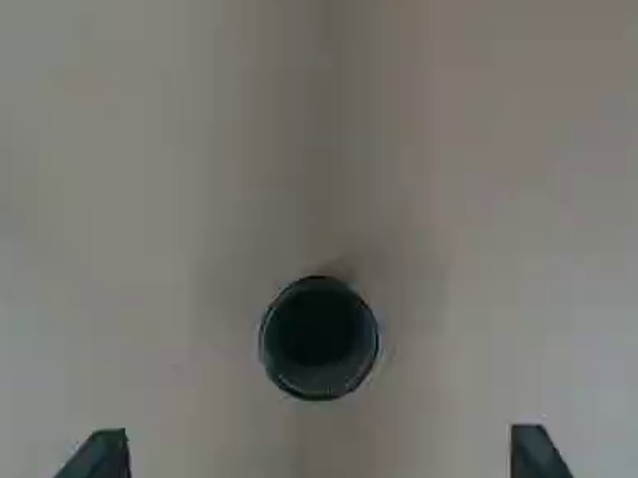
In this picture, how far from the camera is the holder @ <319, 335>? In meters, please. Answer in JSON. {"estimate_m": 0.555}
sideways move needed to align with the holder @ <319, 335>? In meters, please. Answer in JSON. Positive means right. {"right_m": -0.028}
